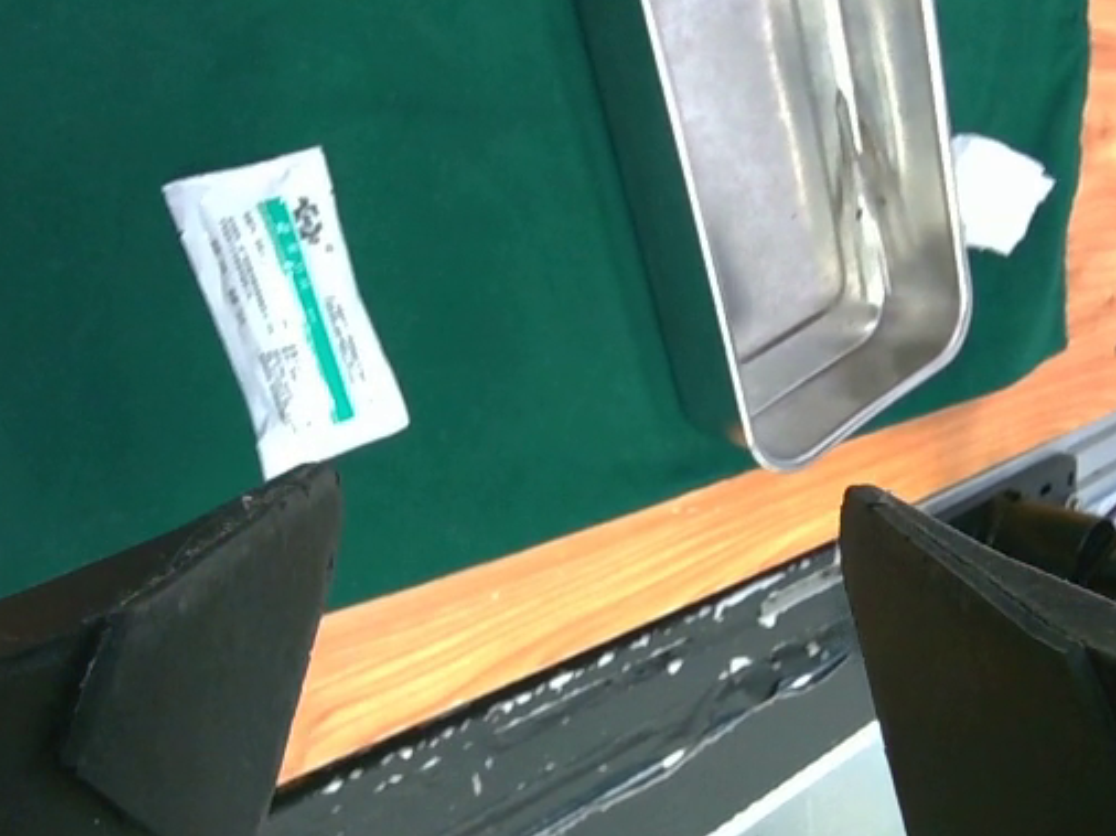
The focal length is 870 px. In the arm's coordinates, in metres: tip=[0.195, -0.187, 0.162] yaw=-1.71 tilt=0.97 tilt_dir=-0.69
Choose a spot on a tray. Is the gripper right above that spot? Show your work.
Tray: at (759, 18)
Spot straight below the gripper: (300, 406)
Error right in the picture ≈ 0.196 m
Error up in the picture ≈ 0.158 m
Picture right, in the arm's axes = (cos(yaw), sin(yaw)) = (cos(-1.71), sin(-1.71)) = (-0.139, -0.990)
Picture up, in the arm's axes = (-sin(yaw), cos(yaw)) = (0.990, -0.139)
Move = error right × picture right + error up × picture up = 0.196 × (-0.139, -0.990) + 0.158 × (0.990, -0.139) = (0.129, -0.216) m
Target = tip + move = (0.195, -0.187) + (0.129, -0.216) = (0.324, -0.403) m
Length of the move = √(0.129² + (-0.216)²) = 0.252 m
Lined up (within 0.02 m)? 0.252 ≥ 0.02, so no
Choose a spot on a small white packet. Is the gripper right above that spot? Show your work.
Small white packet: at (259, 228)
Spot straight below the gripper: (300, 406)
Error right in the picture ≈ -0.013 m
Error up in the picture ≈ 0.054 m
Picture right, in the arm's axes = (cos(yaw), sin(yaw)) = (cos(-1.71), sin(-1.71)) = (-0.139, -0.990)
Picture up, in the arm's axes = (-sin(yaw), cos(yaw)) = (0.990, -0.139)
Move = error right × picture right + error up × picture up = -0.013 × (-0.139, -0.990) + 0.054 × (0.990, -0.139) = (0.055, 0.005) m
Target = tip + move = (0.195, -0.187) + (0.055, 0.005) = (0.250, -0.182) m
Length of the move = √(0.055² + 0.005²) = 0.055 m
Lined up (within 0.02 m)? 0.055 ≥ 0.02, so no
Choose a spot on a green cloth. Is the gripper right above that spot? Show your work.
Green cloth: at (102, 27)
Spot straight below the gripper: (300, 406)
Error right in the picture ≈ -0.053 m
Error up in the picture ≈ 0.104 m
Picture right, in the arm's axes = (cos(yaw), sin(yaw)) = (cos(-1.71), sin(-1.71)) = (-0.139, -0.990)
Picture up, in the arm's axes = (-sin(yaw), cos(yaw)) = (0.990, -0.139)
Move = error right × picture right + error up × picture up = -0.053 × (-0.139, -0.990) + 0.104 × (0.990, -0.139) = (0.110, 0.038) m
Target = tip + move = (0.195, -0.187) + (0.110, 0.038) = (0.305, -0.149) m
Length of the move = √(0.110² + 0.038²) = 0.116 m
Lined up (within 0.02 m)? 0.116 ≥ 0.02, so no
